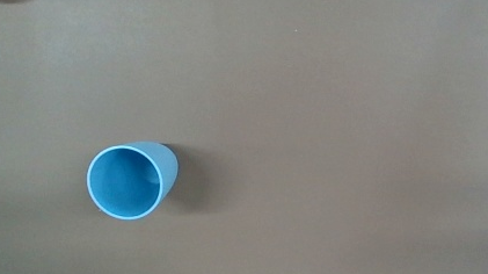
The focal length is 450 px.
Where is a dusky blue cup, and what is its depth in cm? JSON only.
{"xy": [131, 177], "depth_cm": 53.5}
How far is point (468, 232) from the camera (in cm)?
58.1
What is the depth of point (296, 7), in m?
0.525
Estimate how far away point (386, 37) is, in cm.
53.2
